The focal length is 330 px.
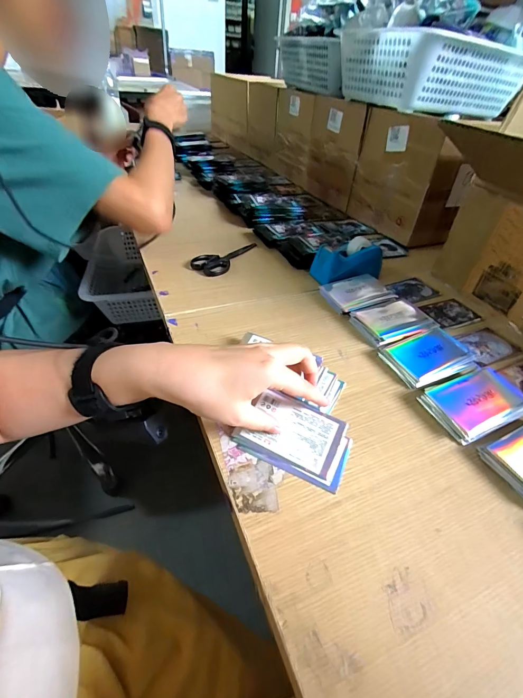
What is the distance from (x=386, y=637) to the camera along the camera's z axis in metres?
0.22

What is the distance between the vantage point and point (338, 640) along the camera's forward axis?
21.4 centimetres

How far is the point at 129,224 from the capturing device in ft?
1.75

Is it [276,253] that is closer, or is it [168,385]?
[168,385]

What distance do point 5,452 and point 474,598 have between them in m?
1.13

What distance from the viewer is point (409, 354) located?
407mm

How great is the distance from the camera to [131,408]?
0.987ft

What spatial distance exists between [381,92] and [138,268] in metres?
0.72

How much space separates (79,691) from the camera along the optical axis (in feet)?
0.87

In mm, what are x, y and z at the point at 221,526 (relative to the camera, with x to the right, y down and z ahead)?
(-112, 498, 936)

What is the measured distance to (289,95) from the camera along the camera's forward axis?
90.9 cm

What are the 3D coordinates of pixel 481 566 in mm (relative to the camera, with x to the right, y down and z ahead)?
(167, 164, 253)

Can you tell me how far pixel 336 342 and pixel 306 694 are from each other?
1.067ft

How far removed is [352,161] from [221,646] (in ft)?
2.94

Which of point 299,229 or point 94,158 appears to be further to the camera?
point 299,229

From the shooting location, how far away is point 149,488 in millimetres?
997

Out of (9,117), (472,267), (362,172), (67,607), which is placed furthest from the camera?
(362,172)

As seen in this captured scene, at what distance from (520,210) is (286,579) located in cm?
53.6

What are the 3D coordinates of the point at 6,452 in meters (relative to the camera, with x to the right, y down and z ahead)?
(-0.721, 0.294, 0.946)

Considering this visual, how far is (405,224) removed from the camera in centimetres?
66.5

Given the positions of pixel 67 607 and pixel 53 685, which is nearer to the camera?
pixel 53 685

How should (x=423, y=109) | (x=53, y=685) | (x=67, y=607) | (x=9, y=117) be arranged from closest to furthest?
(x=53, y=685)
(x=67, y=607)
(x=9, y=117)
(x=423, y=109)

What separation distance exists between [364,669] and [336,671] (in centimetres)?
1.8
